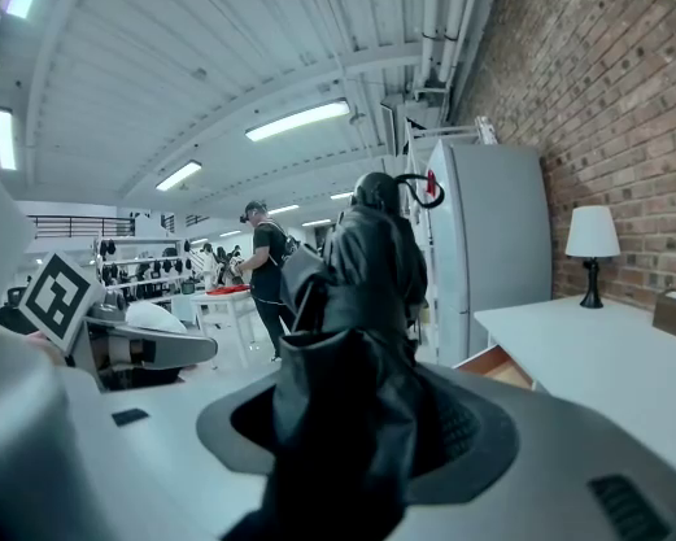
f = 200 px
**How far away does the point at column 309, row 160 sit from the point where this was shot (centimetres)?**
The camera is 345.5 centimetres from the point at column 309, row 160.

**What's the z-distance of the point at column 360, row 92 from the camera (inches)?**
It's roughly 72.0 inches from the lens.

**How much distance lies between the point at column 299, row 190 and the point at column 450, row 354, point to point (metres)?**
It comes to 3.801 metres.

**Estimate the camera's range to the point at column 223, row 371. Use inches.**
About 71.3 inches.

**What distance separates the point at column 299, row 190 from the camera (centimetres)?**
The point at column 299, row 190 sits about 378.9 centimetres away.

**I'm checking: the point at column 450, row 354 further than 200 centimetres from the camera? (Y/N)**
N

